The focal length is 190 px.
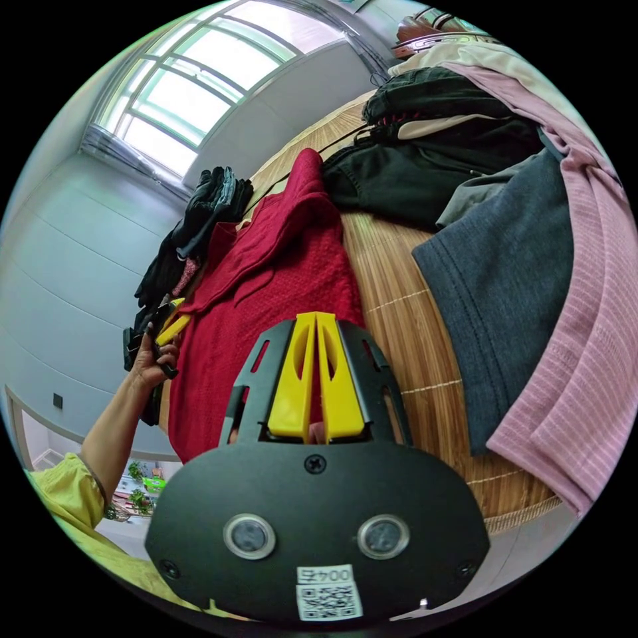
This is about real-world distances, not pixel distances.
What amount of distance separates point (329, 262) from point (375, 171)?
0.187 metres

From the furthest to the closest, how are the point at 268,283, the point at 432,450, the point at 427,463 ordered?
the point at 268,283
the point at 432,450
the point at 427,463

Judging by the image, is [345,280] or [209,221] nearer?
[345,280]

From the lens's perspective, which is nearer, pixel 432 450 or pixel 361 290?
pixel 432 450

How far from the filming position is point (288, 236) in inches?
10.27

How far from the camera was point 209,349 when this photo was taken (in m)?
0.371

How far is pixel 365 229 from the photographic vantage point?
0.736ft

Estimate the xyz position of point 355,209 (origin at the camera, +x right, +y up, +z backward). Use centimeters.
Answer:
(5.3, 17.8, -25.2)

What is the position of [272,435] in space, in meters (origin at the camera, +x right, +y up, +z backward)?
(-0.018, -0.042, -0.061)

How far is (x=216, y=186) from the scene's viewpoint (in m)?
0.649

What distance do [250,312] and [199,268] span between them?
2.667 ft

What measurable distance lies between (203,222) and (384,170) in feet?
2.411

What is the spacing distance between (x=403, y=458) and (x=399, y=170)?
0.308 m

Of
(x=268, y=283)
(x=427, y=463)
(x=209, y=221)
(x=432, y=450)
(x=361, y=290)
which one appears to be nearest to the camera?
(x=427, y=463)

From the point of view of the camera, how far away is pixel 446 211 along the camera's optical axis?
0.133 metres

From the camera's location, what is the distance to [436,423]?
0.107 meters

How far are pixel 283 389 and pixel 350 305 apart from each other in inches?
4.85

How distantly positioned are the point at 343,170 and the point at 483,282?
0.295 meters

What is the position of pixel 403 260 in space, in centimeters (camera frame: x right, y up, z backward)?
(8.5, 6.6, -17.5)

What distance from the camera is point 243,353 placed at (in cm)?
27.1

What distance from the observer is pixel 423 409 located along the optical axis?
11.7 centimetres

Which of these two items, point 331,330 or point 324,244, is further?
point 324,244

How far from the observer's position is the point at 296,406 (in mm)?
67
